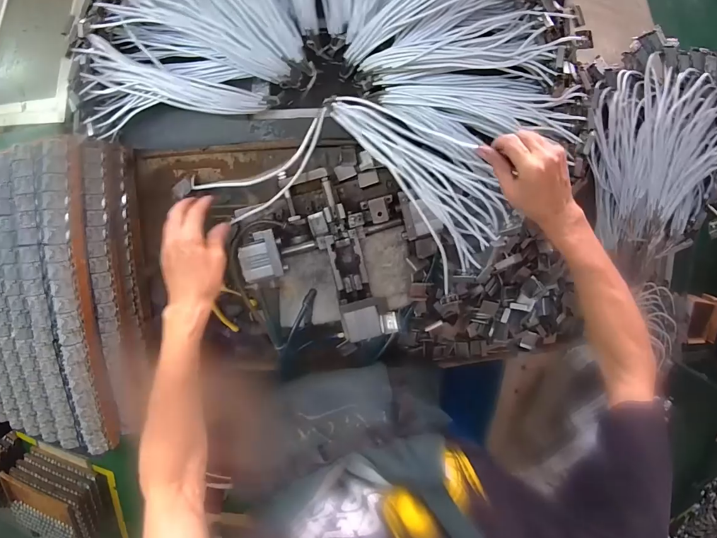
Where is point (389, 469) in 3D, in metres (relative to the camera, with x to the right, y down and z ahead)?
(0.038, 0.192, 0.339)

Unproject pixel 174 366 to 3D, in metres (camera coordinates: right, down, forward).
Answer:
(-0.194, 0.111, 0.379)

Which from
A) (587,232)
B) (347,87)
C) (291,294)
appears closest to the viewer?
(587,232)

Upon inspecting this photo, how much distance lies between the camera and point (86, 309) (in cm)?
44.6

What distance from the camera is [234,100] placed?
1.716 ft

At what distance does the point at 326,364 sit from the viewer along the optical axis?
0.66 m

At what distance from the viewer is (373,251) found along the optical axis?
1.878 ft

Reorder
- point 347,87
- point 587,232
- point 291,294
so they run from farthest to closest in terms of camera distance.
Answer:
1. point 347,87
2. point 291,294
3. point 587,232

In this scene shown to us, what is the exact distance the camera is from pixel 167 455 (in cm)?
34.6

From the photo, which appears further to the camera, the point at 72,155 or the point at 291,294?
the point at 291,294

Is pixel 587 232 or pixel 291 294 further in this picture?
pixel 291 294

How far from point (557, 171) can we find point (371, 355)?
43.6 cm

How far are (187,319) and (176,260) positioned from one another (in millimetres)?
71

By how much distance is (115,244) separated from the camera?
20.14 inches

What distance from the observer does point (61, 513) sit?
1250mm

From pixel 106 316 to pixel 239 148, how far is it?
0.34 m

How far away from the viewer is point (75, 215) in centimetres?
42.0

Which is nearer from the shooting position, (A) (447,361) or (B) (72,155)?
(B) (72,155)

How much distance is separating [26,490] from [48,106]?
197.2 centimetres

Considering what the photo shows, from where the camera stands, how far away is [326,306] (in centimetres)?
59.4

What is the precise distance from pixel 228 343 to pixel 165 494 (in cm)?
35.5

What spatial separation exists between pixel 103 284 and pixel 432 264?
502mm

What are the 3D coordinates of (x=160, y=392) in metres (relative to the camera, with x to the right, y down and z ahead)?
(-0.207, 0.140, 0.368)
